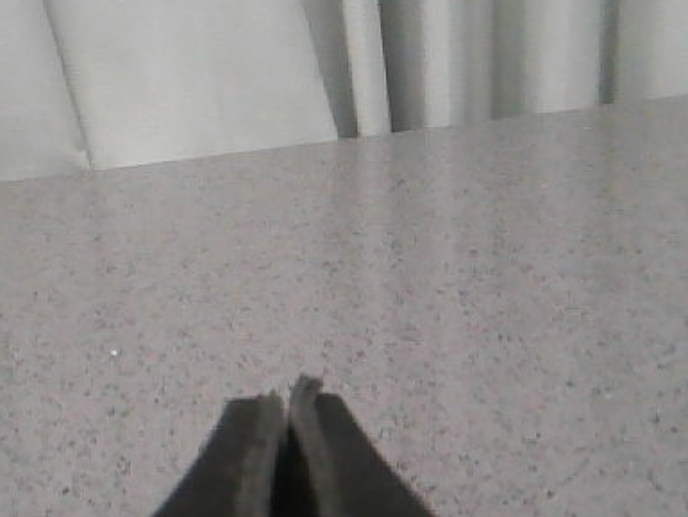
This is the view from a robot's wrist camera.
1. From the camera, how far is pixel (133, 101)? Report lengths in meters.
Roughly 0.663 m
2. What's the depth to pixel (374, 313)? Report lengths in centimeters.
Roughly 41.0 cm
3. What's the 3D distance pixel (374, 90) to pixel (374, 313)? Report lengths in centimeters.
Roughly 32.6 cm
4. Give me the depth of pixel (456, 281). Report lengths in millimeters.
Roughly 436 mm
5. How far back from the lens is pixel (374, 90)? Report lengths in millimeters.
Roughly 694 mm
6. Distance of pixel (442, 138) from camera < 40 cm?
No
